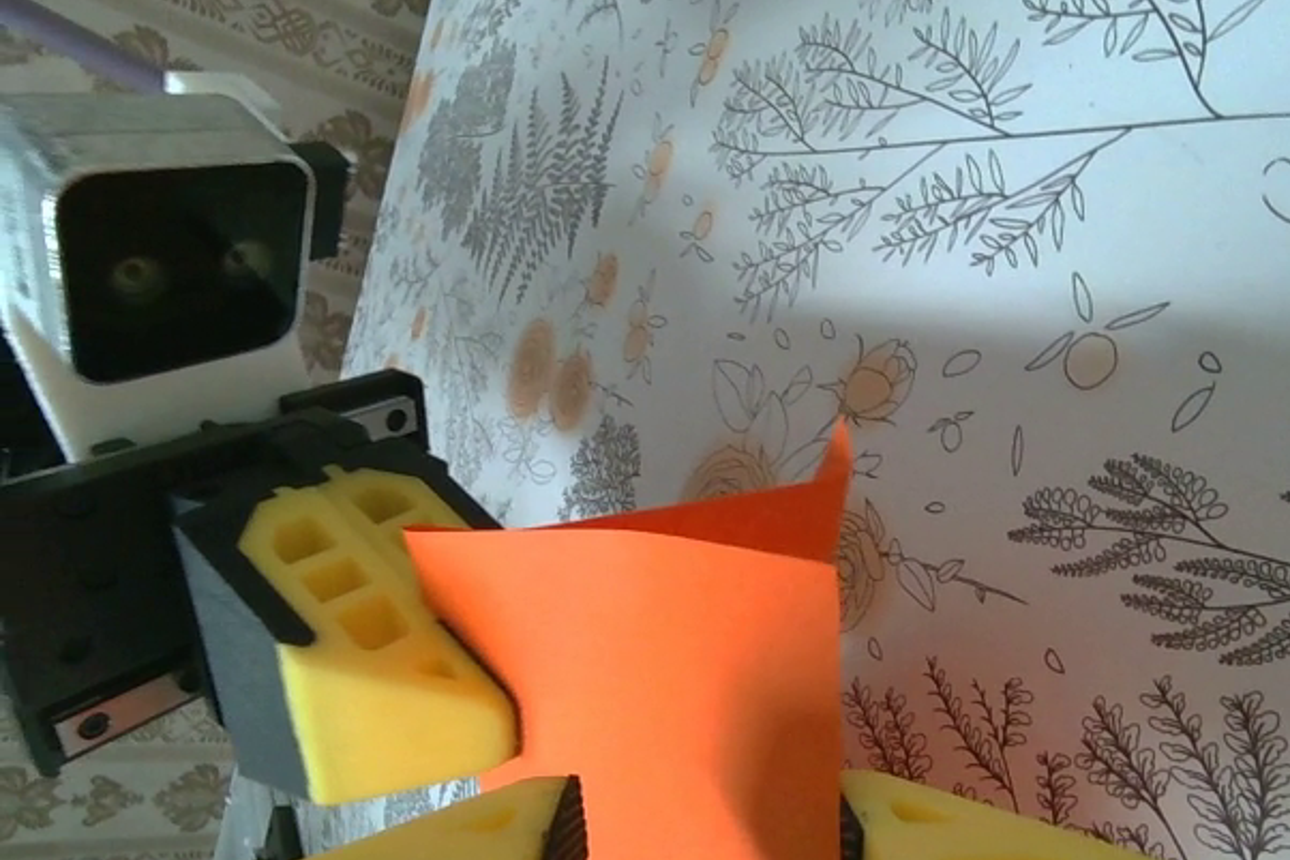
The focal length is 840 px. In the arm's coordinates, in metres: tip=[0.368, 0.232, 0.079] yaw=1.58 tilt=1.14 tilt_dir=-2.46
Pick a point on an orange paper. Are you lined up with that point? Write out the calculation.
Orange paper: pixel (658, 644)
Where the gripper would land if lowered straight down: (808, 808)
Error right in the image ≈ -0.015 m
Error up in the image ≈ 0.021 m
Image right, in the arm's axes = (cos(yaw), sin(yaw)) = (cos(1.58), sin(1.58)) = (-0.009, 1.000)
Image up, in the arm's axes = (-sin(yaw), cos(yaw)) = (-1.000, -0.009)
Move = error right × image right + error up × image up = -0.015 × (-0.009, 1.000) + 0.021 × (-1.000, -0.009) = (-0.021, -0.015) m
Goal = tip + move = (0.368, 0.232) + (-0.021, -0.015) = (0.347, 0.217) m
Distance to move = √((-0.021)² + (-0.015)²) = 0.026 m
Lined up (within 0.02 m)? 0.026 ≥ 0.02, so no
